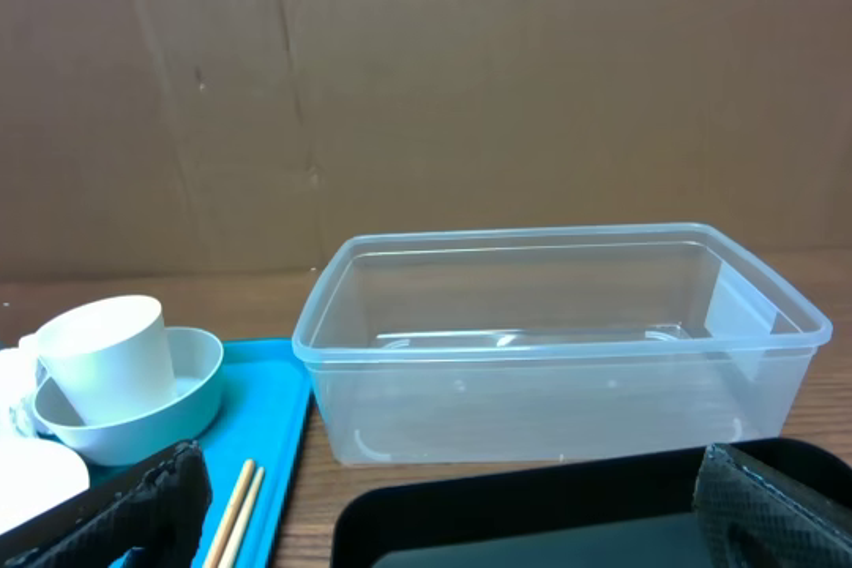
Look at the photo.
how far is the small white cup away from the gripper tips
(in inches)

13.7in.

